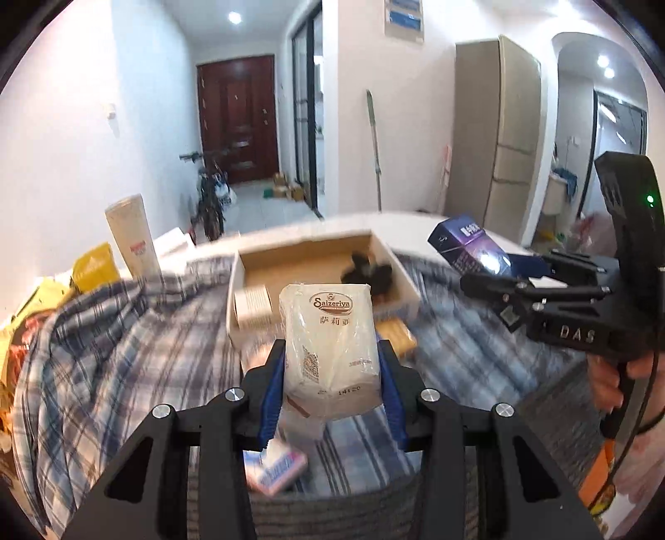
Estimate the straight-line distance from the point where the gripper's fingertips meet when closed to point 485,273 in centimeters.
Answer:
13.4

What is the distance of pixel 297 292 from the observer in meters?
0.137

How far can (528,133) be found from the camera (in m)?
1.181

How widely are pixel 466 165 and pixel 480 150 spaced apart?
0.184 meters

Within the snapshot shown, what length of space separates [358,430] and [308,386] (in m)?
0.158

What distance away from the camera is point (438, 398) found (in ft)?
0.241

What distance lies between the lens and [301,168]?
282.7cm

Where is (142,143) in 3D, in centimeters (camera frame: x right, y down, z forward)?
(-122.2, -88.4, 112.1)

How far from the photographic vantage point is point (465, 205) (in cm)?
170.4

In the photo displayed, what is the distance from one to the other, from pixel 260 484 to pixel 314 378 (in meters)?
0.133

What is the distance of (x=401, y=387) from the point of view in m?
0.082

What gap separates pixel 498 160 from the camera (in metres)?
1.267

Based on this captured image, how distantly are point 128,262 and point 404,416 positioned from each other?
0.516m

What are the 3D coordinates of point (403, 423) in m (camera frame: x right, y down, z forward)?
(0.022, 0.045, 0.069)

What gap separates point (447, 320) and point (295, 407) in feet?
0.926

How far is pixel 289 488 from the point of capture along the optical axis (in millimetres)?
164

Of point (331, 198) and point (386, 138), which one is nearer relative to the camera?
point (386, 138)

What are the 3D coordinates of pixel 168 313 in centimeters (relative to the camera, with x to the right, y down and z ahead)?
(-26.0, 5.2, 34.3)

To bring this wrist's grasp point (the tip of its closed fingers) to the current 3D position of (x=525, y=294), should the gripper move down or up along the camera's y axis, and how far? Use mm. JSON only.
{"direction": "up", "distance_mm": 26}

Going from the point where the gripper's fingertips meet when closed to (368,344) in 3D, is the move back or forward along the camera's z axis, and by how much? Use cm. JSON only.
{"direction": "back", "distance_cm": 1.9}

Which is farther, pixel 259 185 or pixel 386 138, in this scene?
pixel 259 185

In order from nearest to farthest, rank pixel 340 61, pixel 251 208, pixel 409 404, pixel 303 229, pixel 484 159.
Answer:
pixel 409 404, pixel 303 229, pixel 340 61, pixel 484 159, pixel 251 208

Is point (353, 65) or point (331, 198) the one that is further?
point (331, 198)

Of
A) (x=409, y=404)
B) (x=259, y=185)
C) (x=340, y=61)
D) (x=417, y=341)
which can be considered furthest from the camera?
(x=259, y=185)

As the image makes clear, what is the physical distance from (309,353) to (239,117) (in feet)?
13.821

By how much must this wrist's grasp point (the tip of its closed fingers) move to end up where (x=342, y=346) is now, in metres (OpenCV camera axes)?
(0.005, -0.006, -0.020)

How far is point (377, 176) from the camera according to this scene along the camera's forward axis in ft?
5.122
